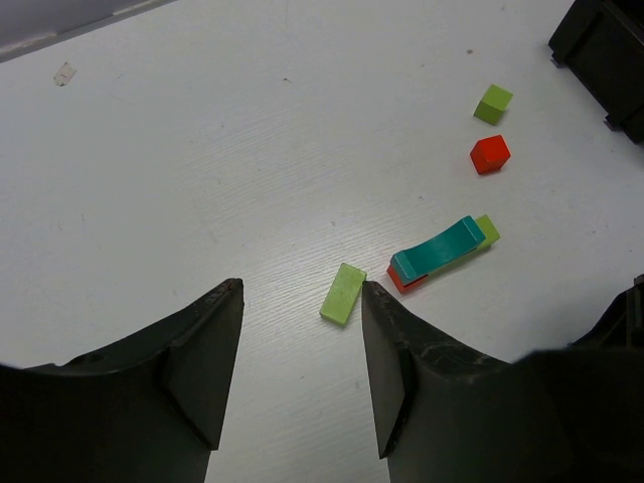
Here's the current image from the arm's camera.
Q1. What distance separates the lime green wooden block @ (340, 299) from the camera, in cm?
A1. around 34.7 centimetres

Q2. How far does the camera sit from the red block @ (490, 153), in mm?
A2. around 374 millimetres

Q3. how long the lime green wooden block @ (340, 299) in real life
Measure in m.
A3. around 0.051 metres

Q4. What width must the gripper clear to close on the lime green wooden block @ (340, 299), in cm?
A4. around 2.4 centimetres

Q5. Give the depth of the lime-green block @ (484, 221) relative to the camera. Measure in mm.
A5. around 355 millimetres

